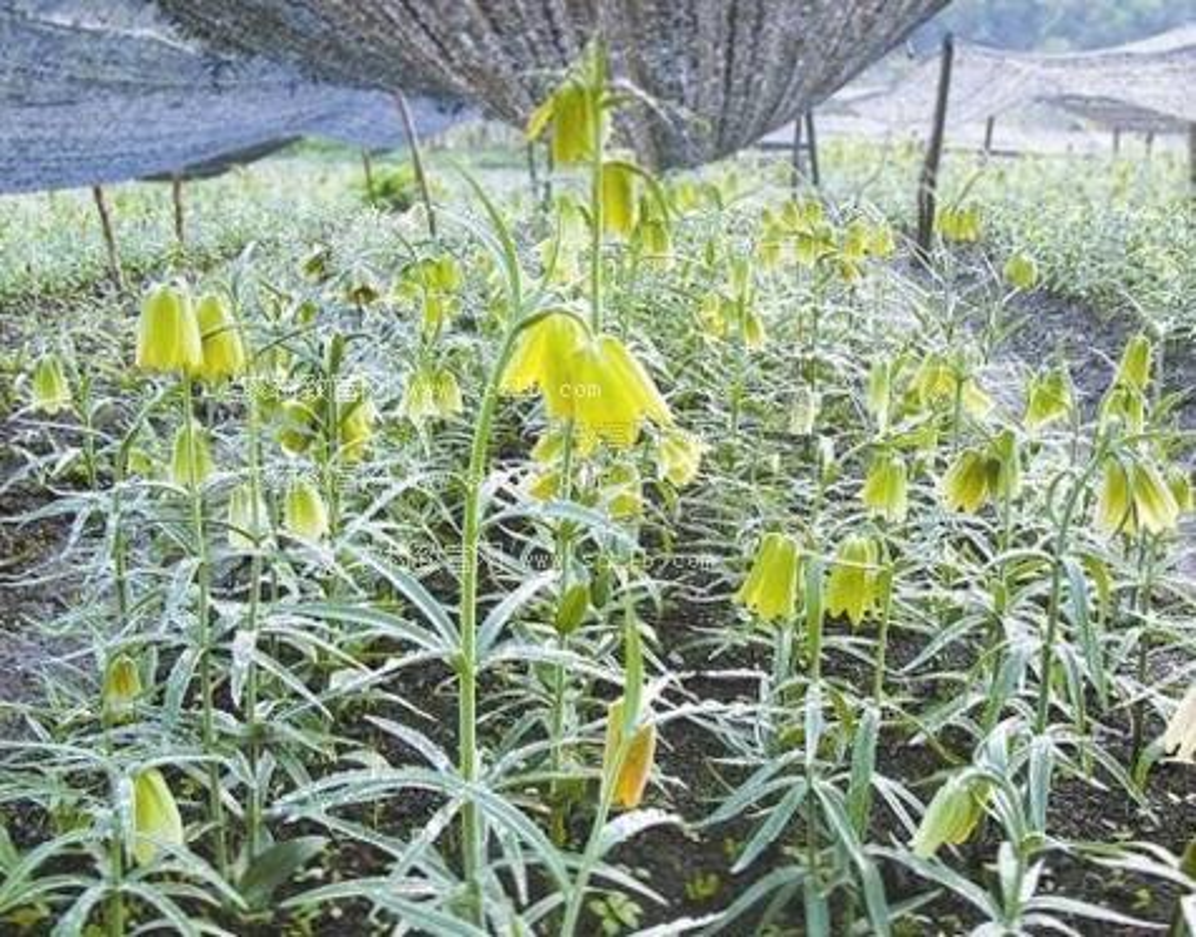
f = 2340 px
Of the green stem located at (468,626) and the spot at (905,754), the one in front from the camera's view is the green stem located at (468,626).
Along the optical axis, the spot at (1116,493) is offset behind the drooping yellow flower located at (614,395) by 0.208m.
The camera's distance to the yellow bell-shaped flower located at (631,759) comes out to 1.020m.
The range from the camera to the spot at (543,330) is 1.049m.
In this image, the depth of the spot at (549,800) is roughly 1.372m.
The straight-line distance between the green stem located at (468,626) and the yellow bell-shaped flower located at (631,759) is 0.114m.
From the drooping yellow flower located at (614,395) to the spot at (543,330) it is 0.043m.
The distance separating the spot at (1116,493) and the spot at (905,754) is roughly 0.307m.
